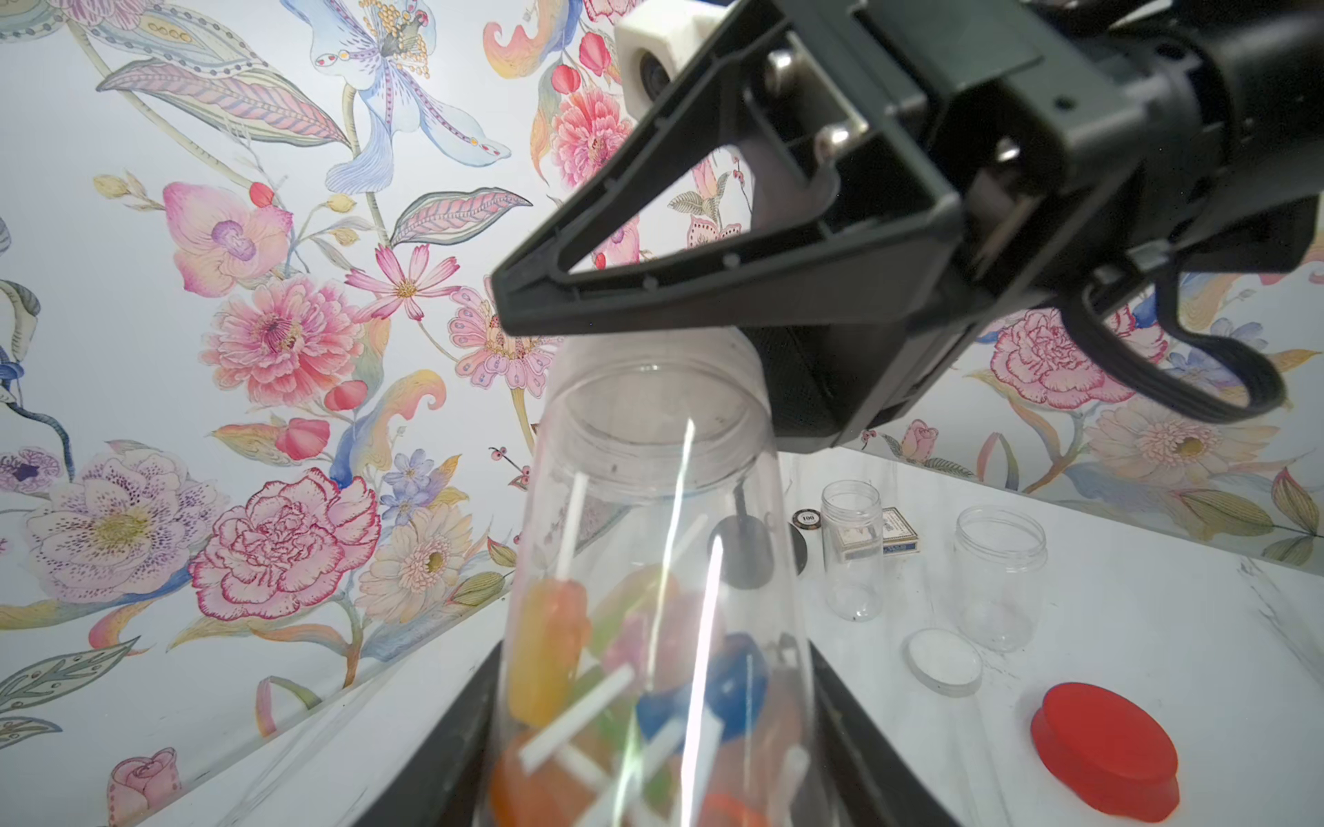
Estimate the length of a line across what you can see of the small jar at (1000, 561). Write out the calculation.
Actual size ~ 11.8 cm
Endpoints: (1000, 508), (1000, 650)
Size in pixels = 650 - 508 = 142 px
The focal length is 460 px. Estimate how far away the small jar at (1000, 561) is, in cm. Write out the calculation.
Depth = focal length * actual size / size in pixels = 460 * 11.8 / 142 = 38.2 cm
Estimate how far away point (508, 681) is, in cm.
7.3
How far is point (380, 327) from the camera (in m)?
0.49
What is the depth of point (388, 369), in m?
0.50
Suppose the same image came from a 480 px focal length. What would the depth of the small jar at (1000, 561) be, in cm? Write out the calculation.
Depth = focal length * actual size / size in pixels = 480 * 11.8 / 142 = 39.9 cm
